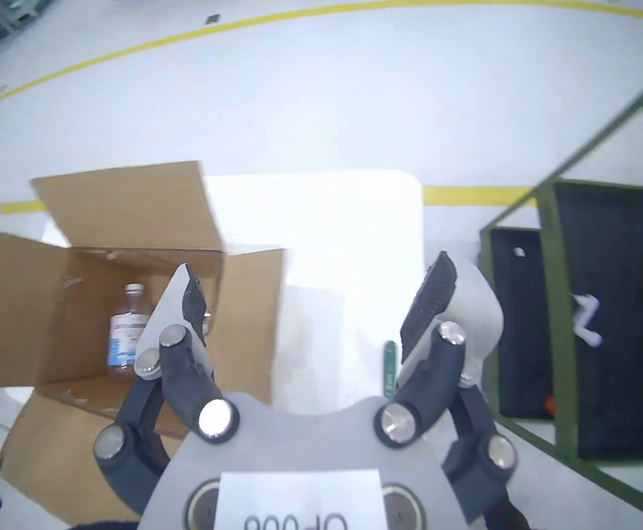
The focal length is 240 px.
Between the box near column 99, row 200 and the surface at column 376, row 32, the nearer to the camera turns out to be the box near column 99, row 200.
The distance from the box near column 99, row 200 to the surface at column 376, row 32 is 190.5 centimeters.
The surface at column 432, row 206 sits 107.3 centimeters from the camera.
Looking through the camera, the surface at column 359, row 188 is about 49.5 centimeters away.
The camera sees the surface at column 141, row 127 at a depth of 156.7 centimeters.
